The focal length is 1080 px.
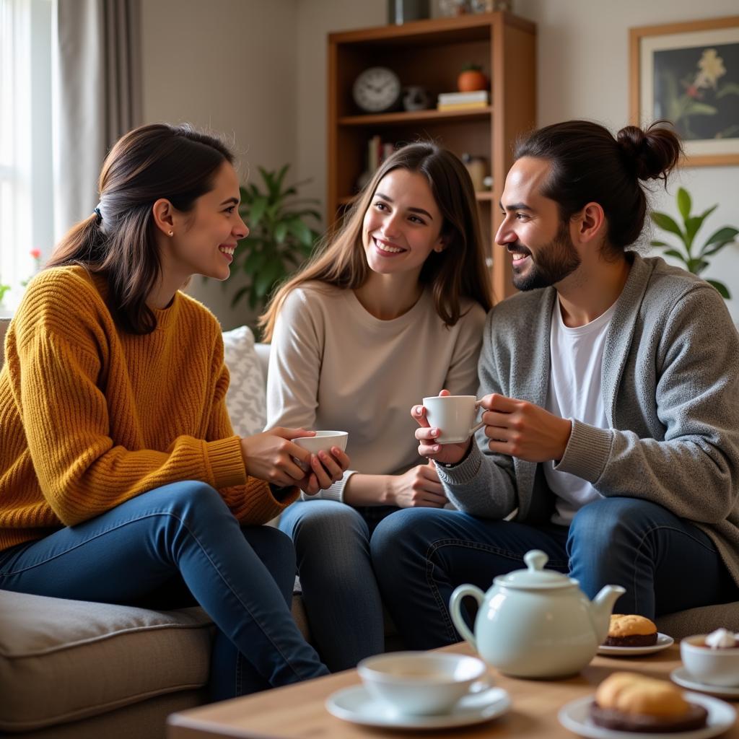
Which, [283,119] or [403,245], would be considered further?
[283,119]

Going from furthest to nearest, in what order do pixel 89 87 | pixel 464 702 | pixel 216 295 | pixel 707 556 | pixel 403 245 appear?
1. pixel 216 295
2. pixel 89 87
3. pixel 403 245
4. pixel 707 556
5. pixel 464 702

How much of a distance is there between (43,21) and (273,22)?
1.49 m

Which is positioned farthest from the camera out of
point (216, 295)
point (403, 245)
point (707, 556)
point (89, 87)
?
point (216, 295)

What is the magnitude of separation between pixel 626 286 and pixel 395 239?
53cm

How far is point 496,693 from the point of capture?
115cm

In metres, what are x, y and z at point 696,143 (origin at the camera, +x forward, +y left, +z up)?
(4.55, -1.38, 0.96)

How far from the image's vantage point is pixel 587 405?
2170mm

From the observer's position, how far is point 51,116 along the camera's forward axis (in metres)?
4.12

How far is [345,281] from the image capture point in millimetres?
2531

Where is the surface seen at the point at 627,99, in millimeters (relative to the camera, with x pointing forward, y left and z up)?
(4691, -1125, 1176)

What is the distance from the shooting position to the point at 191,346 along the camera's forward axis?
213cm

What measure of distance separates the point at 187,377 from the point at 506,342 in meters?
0.69

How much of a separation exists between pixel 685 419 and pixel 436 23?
10.4ft

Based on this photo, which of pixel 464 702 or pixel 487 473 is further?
pixel 487 473

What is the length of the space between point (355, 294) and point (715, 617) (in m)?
1.07

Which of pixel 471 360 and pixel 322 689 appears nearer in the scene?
pixel 322 689

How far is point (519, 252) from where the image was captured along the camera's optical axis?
2.25 metres

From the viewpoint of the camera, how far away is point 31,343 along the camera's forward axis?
1797 millimetres

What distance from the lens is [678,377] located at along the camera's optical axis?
6.62 feet

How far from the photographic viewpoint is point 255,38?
5.16 m

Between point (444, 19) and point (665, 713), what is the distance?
4093 mm

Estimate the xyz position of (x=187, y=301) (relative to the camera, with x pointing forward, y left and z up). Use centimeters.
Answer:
(219, 37, 14)
